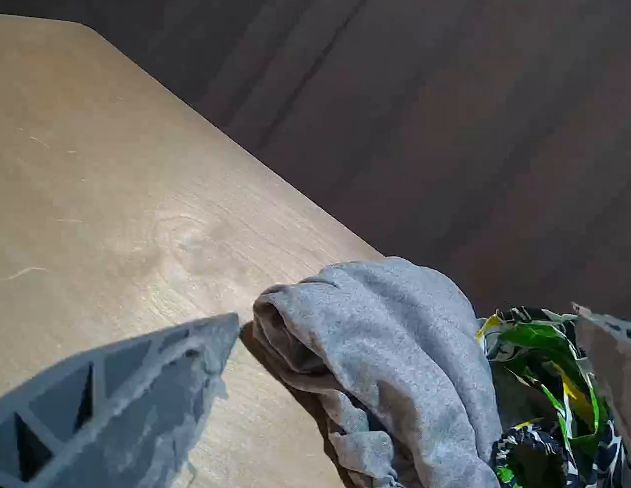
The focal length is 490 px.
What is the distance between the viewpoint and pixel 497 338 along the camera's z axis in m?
0.349

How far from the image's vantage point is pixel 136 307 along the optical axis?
9.91 inches

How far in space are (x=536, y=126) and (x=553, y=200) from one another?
0.514ft

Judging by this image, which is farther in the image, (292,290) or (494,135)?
(494,135)

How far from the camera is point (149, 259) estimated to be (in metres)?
0.284

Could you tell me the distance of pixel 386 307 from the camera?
1.089 feet

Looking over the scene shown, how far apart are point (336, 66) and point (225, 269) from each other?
72.6 cm

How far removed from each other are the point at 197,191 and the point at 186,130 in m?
0.095

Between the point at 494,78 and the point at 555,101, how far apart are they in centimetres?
13.0

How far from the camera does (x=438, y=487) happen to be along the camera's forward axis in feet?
0.701

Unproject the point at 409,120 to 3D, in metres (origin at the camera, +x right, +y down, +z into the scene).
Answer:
(0.180, -0.246, 0.939)

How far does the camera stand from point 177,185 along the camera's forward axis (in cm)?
36.4

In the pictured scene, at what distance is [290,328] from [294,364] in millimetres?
23

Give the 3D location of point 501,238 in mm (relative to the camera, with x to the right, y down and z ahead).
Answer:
(379, -5, 962)

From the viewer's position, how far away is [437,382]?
256 millimetres

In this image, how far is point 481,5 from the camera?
837mm

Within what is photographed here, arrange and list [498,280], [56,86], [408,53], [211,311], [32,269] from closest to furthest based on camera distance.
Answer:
1. [32,269]
2. [211,311]
3. [56,86]
4. [408,53]
5. [498,280]

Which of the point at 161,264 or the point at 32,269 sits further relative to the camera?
the point at 161,264

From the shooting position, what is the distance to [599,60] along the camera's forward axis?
0.808 metres

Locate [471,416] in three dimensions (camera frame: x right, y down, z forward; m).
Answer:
(0.084, 0.099, 0.267)

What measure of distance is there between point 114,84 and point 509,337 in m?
0.387

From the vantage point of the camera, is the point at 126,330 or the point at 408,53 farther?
the point at 408,53

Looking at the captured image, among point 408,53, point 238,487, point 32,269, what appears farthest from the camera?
point 408,53
